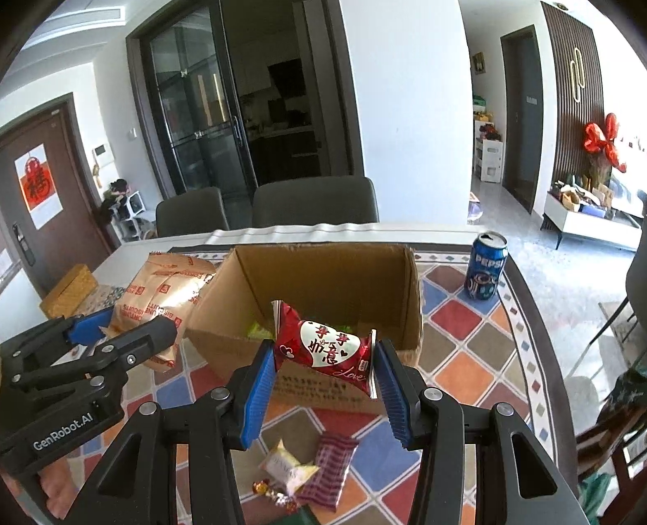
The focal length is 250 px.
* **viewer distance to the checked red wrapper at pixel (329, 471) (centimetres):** 21
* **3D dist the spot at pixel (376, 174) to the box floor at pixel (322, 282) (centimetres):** 111
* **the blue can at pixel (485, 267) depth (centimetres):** 34
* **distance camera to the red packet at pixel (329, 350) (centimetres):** 11
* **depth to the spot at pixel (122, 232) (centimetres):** 176
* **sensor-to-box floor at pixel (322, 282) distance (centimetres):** 34
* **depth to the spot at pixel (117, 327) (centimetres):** 12
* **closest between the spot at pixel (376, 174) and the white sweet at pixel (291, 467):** white sweet at pixel (291, 467)
